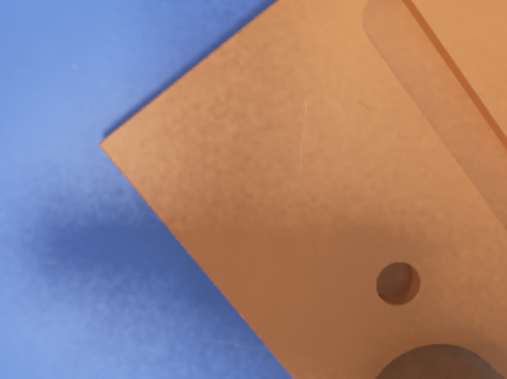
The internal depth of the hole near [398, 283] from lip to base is 1.0 centimetres.
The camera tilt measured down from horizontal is 79 degrees.
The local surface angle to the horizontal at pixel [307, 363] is 0 degrees.
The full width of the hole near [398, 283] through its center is 1.4 centimetres.
